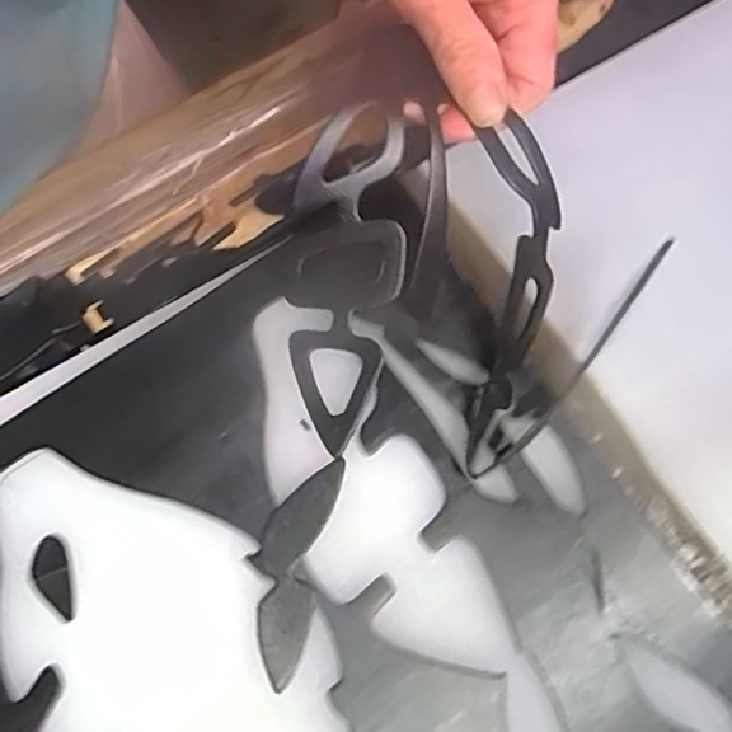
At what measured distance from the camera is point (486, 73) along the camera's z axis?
0.27m

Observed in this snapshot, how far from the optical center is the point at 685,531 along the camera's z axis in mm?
299

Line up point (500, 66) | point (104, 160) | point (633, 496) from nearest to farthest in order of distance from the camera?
point (500, 66)
point (633, 496)
point (104, 160)

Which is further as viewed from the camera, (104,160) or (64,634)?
(104,160)

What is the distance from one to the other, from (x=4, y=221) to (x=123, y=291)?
6.0 cm

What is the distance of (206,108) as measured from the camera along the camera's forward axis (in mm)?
342

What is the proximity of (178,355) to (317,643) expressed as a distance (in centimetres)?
13.6

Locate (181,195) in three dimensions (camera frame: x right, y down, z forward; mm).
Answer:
(-92, -85, 354)

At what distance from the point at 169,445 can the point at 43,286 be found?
106mm

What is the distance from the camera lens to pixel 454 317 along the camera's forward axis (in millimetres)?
315

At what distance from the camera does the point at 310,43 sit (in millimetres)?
346

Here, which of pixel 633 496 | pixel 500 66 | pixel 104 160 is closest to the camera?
pixel 500 66

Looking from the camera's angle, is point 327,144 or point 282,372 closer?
point 327,144

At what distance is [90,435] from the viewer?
305 millimetres

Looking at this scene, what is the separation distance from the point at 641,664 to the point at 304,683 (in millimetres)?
136

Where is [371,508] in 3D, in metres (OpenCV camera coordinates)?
(0.002, 0.060, 0.298)

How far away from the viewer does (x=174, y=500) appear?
0.30m

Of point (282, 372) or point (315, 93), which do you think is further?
point (315, 93)

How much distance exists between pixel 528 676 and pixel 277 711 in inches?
3.98

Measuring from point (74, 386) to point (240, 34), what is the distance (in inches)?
49.24

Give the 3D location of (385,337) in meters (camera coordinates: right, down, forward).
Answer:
(0.009, -0.012, 0.308)

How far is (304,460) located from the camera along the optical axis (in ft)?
0.99

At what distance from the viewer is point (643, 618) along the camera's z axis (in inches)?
11.48
